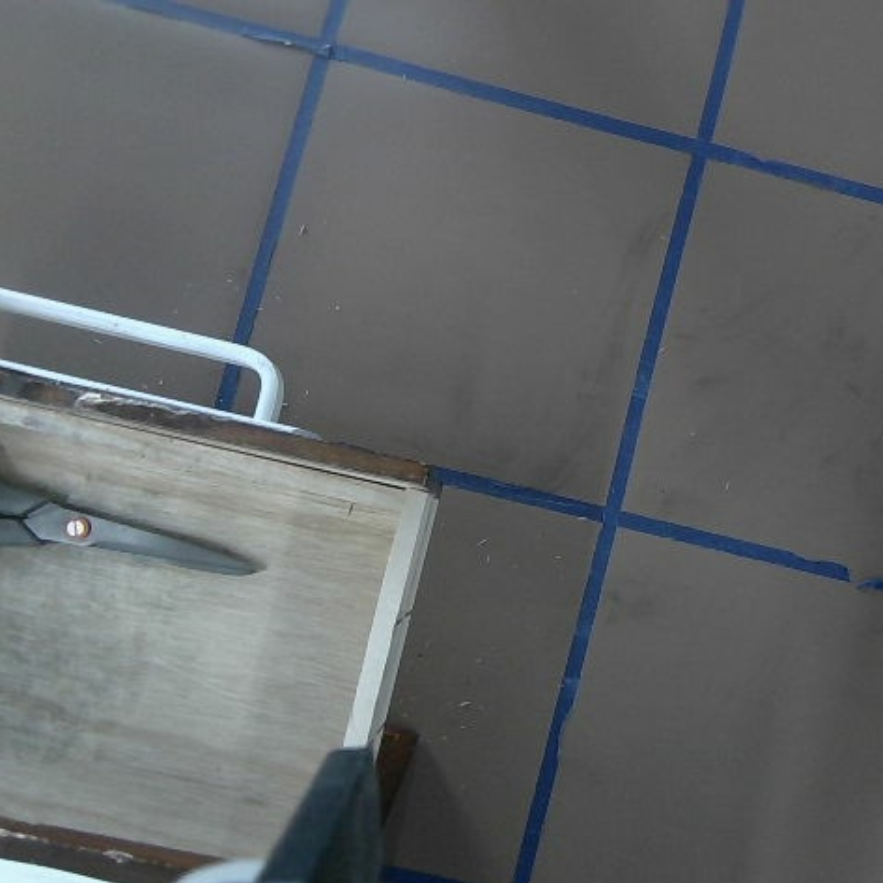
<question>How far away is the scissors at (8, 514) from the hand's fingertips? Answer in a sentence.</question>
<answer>From the end effector fingertips to the scissors at (8, 514) it is 35.1 cm.</answer>
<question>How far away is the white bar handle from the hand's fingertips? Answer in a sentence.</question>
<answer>From the end effector fingertips to the white bar handle it is 34.8 cm.</answer>
